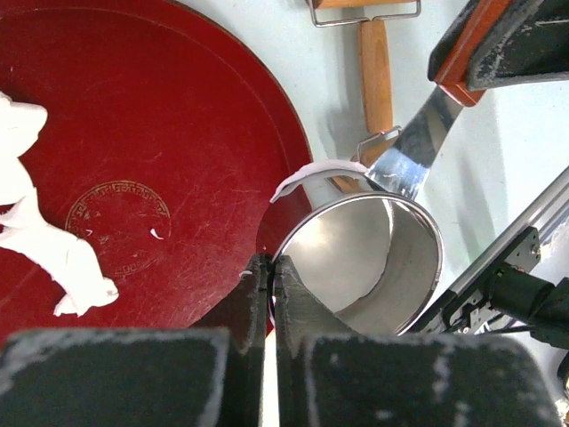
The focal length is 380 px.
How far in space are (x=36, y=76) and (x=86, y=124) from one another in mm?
36

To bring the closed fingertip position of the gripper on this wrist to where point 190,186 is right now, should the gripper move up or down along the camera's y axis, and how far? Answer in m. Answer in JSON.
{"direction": "up", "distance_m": 0.040}

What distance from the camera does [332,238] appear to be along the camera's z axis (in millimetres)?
159

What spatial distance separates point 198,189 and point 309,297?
20.8cm

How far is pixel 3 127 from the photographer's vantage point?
20.9 cm

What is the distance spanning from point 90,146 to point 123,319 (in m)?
0.13

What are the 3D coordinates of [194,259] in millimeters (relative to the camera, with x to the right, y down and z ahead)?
(-72, 36, 303)

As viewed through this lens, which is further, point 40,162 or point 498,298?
point 498,298

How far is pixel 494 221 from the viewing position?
51.3cm

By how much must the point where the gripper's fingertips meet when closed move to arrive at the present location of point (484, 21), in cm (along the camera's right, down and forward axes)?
(8.6, -9.8, 0.8)

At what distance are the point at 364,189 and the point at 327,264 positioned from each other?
39 millimetres

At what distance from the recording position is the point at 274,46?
295mm

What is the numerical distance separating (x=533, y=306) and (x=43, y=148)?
54.1cm

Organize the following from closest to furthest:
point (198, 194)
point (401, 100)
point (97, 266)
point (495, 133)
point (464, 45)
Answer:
point (464, 45) < point (97, 266) < point (198, 194) < point (401, 100) < point (495, 133)

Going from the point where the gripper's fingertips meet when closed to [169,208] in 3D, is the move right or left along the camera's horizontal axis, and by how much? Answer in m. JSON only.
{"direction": "left", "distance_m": 0.081}

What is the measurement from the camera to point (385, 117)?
13.14 inches

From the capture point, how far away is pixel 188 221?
29.2cm

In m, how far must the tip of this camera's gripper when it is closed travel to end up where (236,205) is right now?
0.17

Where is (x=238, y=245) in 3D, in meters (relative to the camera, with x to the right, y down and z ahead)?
(-0.039, 0.026, 0.320)

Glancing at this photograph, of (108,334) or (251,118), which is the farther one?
(251,118)

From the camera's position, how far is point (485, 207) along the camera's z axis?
0.49 metres

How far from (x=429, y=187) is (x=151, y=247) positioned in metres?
0.30

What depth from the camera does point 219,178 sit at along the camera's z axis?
296 millimetres

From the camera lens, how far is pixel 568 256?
0.65 m

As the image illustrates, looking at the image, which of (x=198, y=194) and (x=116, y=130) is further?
(x=198, y=194)

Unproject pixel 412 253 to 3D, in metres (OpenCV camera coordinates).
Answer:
(0.054, 0.017, 0.161)

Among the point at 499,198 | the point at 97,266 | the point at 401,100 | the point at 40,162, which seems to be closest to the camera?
the point at 40,162
